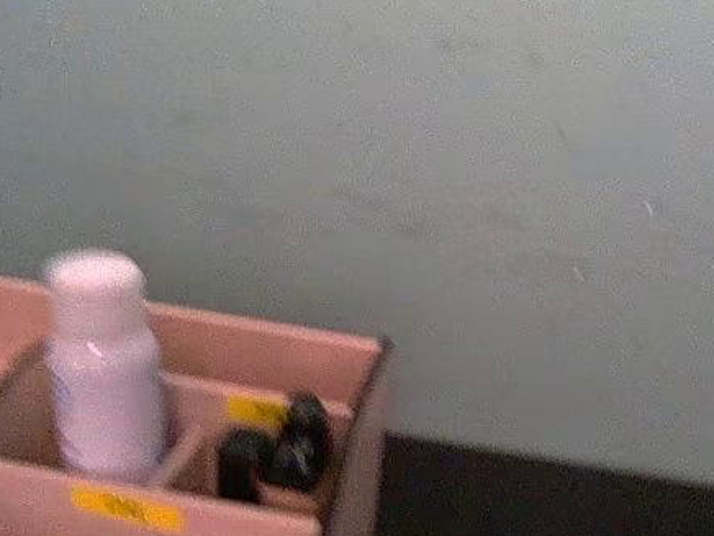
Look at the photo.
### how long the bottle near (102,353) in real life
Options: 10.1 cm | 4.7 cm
10.1 cm

